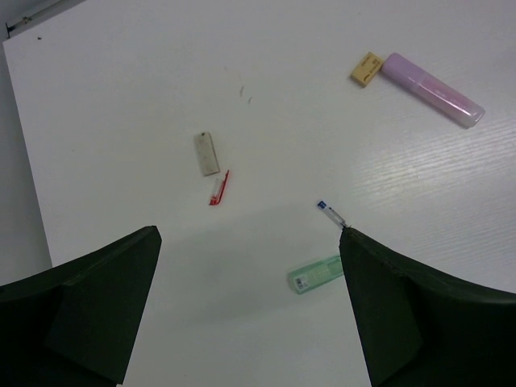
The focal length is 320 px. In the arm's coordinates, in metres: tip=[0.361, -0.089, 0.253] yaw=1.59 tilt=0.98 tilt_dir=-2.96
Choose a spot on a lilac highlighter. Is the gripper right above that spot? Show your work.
Lilac highlighter: pixel (398, 68)
Spot straight below the gripper: (300, 227)
Gap right in the image ≈ 0.116 m
Gap up in the image ≈ 0.177 m
Image right, in the arm's axes = (cos(yaw), sin(yaw)) = (cos(1.59), sin(1.59)) = (-0.019, 1.000)
Image up, in the arm's axes = (-sin(yaw), cos(yaw)) = (-1.000, -0.019)
Move = gap right · image right + gap up · image up = 0.116 · (-0.019, 1.000) + 0.177 · (-1.000, -0.019) = (-0.179, 0.113) m
New position = tip + move = (0.361, -0.089) + (-0.179, 0.113) = (0.182, 0.024) m
Distance to move = √((-0.179)² + 0.113²) = 0.212 m
Lined up (within 0.02 m)? 0.212 ≥ 0.02, so no
